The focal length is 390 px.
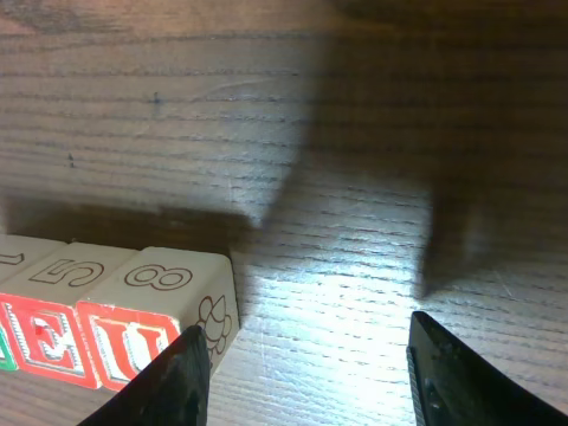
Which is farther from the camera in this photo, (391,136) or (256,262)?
(256,262)

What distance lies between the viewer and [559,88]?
0.247 feet

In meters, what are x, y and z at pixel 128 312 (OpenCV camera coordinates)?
(-0.038, 0.025, 0.096)

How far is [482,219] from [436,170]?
1.6 centimetres

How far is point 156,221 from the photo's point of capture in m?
0.12

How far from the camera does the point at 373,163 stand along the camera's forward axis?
9.3 centimetres

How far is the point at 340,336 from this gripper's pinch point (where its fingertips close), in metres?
0.03

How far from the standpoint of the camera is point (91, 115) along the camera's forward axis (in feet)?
0.36

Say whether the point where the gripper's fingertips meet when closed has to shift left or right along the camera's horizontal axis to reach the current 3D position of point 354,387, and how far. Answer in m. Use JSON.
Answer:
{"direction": "right", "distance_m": 0.020}

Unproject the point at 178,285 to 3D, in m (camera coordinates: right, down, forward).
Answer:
(-0.028, 0.020, 0.104)

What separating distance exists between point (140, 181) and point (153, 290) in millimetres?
34

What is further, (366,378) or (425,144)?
(366,378)

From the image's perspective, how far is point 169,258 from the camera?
4.60 inches

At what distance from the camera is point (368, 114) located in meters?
0.09

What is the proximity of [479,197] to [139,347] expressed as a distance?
0.302ft

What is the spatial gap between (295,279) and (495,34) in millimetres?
78

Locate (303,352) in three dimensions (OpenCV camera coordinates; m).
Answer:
(0.006, 0.044, 0.123)

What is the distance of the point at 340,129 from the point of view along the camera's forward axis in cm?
9.2

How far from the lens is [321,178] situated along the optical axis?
9.8 centimetres

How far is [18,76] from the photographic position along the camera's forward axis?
114 millimetres

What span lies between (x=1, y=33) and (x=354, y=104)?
0.10 metres

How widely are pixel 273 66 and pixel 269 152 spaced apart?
21 mm

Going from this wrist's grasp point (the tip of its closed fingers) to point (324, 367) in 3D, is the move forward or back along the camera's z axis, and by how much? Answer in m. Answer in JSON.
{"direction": "forward", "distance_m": 0.028}

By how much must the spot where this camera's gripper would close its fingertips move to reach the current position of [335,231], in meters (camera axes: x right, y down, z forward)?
(0.011, -0.030, 0.008)
